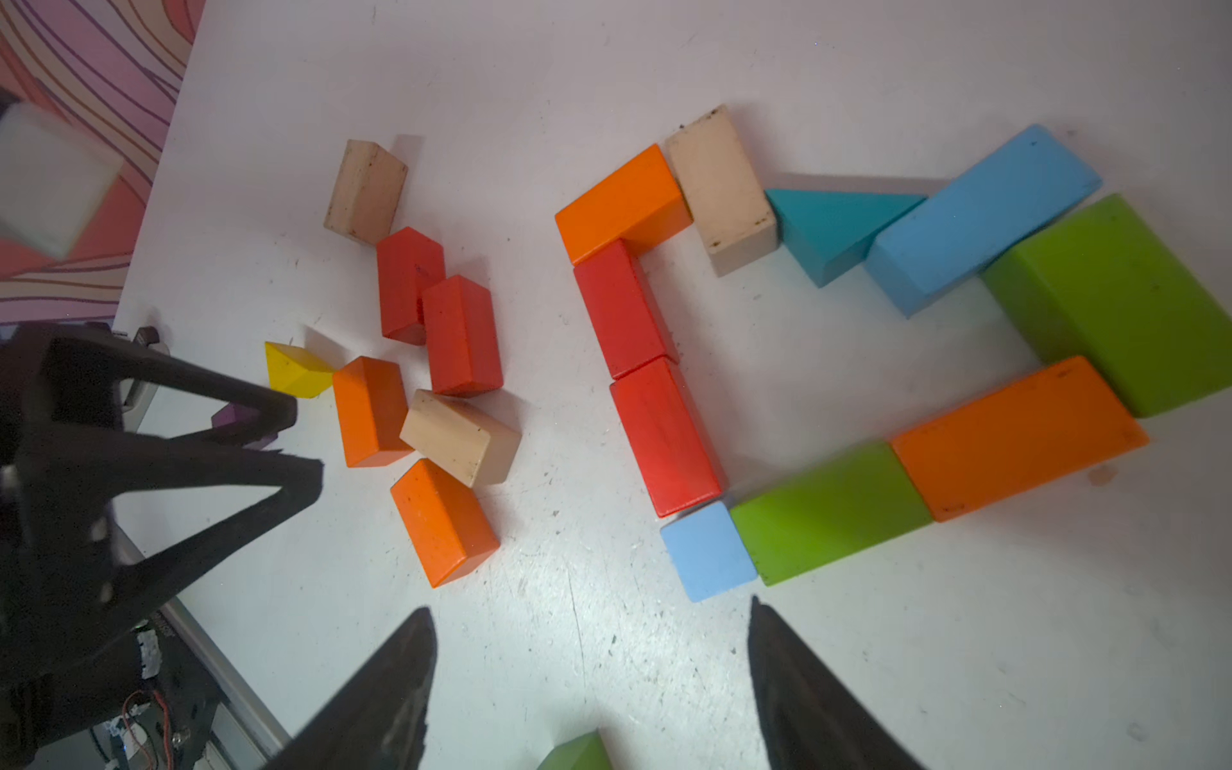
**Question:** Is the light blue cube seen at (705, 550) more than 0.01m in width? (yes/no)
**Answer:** yes

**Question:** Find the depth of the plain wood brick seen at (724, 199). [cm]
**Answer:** around 18.8cm

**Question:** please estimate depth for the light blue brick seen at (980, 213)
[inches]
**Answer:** around 6.1in

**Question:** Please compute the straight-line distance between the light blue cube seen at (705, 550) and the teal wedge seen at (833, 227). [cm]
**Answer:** around 13.1cm

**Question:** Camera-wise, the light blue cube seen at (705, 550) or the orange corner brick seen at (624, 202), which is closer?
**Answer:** the light blue cube

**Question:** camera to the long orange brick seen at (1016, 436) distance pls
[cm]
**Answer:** around 14.6cm

